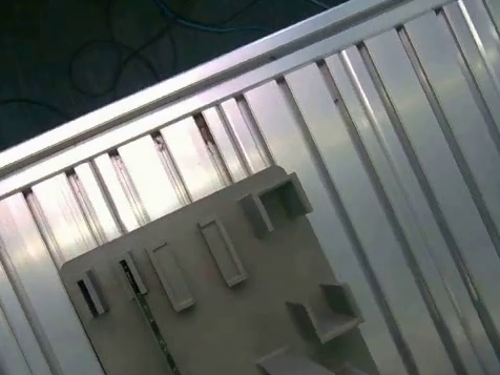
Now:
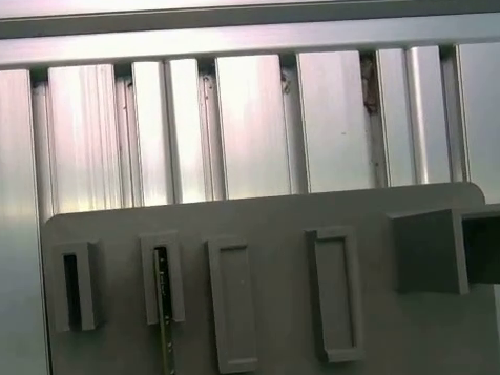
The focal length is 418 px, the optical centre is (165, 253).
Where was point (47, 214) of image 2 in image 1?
[59, 264]
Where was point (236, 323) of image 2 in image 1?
[175, 283]
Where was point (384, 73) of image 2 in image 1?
[210, 121]
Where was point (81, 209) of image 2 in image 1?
[76, 254]
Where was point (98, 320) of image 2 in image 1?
[105, 308]
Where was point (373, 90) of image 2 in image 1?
[208, 132]
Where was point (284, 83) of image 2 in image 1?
[160, 145]
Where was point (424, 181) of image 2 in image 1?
[252, 171]
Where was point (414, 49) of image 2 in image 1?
[222, 104]
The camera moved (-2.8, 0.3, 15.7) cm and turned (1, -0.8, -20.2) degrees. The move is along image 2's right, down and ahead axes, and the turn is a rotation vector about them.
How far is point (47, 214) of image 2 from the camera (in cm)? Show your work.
Same point in image 1: (59, 264)
Lens distortion: small
Without the rotation = (59, 264) rotated by (-1, 0.8, 20.2) degrees = (67, 235)
Shift in y = 235 − 214 = 21 px
Pixels from centre = 235 − 253 = -18 px
Depth = (focal length × move down − pixels from centre × move ahead) / shift = (418 × 0.3 − (-18) × 15.7) / 21 = (125.4 − (-282.6)) / 21 = 408 / 21 = 19.4 cm
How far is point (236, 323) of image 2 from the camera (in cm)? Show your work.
Same point in image 1: (175, 283)
Lens distortion: small
Without the rotation = (175, 283) rotated by (-1, 0.8, 20.2) degrees = (168, 293)
Shift in x = 168 − 236 = -68 px
Pixels from centre = 168 − 165 = 3 px
Depth = (focal length × move right − pixels from centre × move ahead) / shift = (418 × (-2.8) − 3 × 15.7) / (-68) = (-1170.4 − 47.1) / (-68) = -1217.5 / (-68) = 17.9 cm
